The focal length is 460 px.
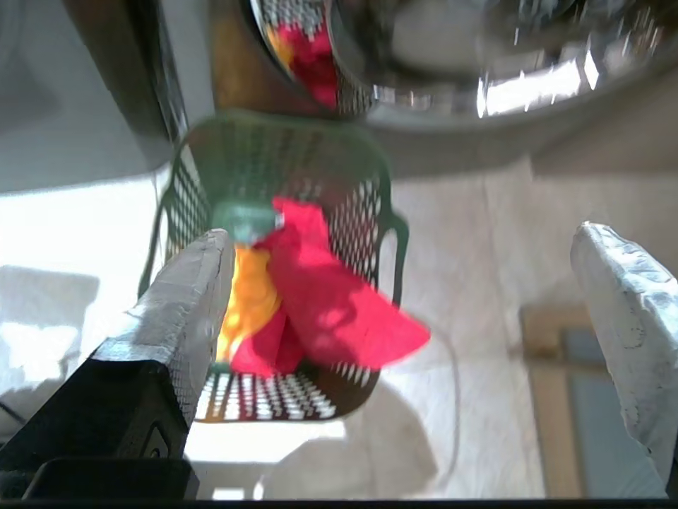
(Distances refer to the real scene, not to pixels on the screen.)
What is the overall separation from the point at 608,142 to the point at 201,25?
27.90 inches

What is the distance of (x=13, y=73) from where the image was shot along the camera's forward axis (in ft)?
1.50

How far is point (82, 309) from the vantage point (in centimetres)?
77.5

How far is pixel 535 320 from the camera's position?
0.91m

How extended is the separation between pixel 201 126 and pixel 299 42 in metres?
0.22

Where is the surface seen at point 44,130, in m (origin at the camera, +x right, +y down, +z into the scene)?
(-0.354, -0.150, 0.564)

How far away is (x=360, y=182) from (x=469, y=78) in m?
0.20

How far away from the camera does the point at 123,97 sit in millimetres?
526

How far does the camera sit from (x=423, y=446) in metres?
0.84

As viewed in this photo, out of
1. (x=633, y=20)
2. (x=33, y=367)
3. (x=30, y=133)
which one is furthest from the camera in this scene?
(x=33, y=367)

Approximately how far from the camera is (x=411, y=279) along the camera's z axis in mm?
889

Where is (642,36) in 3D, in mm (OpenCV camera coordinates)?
(323, -232, 459)

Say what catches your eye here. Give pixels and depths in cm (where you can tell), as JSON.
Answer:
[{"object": "red garment", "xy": [329, 303]}, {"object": "basket", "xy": [265, 155], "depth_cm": 64.5}]

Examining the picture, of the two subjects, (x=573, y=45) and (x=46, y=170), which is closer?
(x=573, y=45)

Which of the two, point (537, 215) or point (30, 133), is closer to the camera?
point (30, 133)

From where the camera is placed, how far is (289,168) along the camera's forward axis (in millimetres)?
679

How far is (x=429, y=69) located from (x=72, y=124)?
16.79 inches

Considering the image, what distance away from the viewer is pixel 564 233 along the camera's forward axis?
967mm
